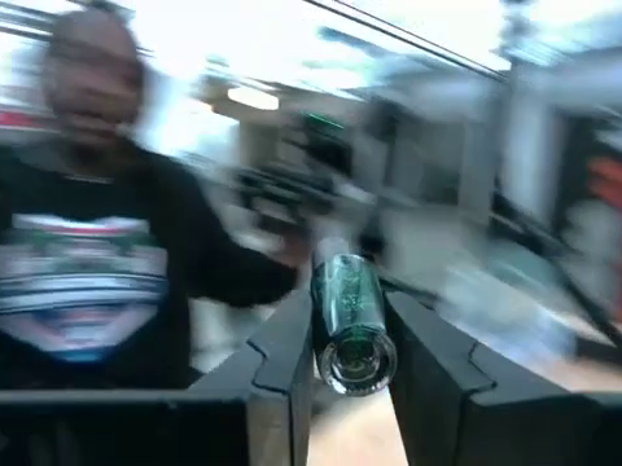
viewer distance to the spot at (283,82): 293cm
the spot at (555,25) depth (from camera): 256cm
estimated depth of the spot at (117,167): 57cm
